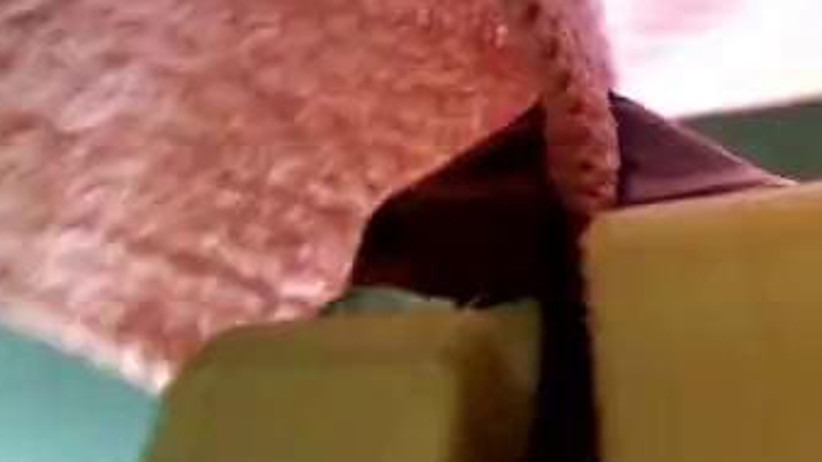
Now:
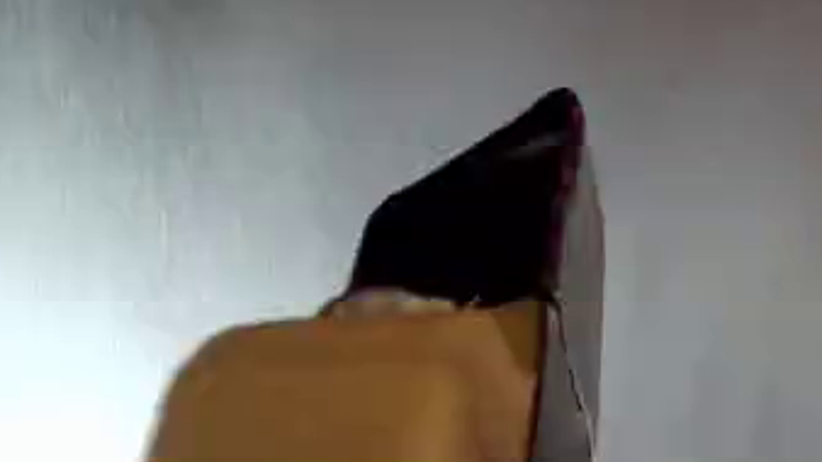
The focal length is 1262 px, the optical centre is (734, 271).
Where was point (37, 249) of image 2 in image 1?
out of view
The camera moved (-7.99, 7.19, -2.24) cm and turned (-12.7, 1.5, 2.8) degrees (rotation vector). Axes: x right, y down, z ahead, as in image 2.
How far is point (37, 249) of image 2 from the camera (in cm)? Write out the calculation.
Same point in image 1: out of view, so can't triangulate
Depth by eye ≈ 20.5 cm
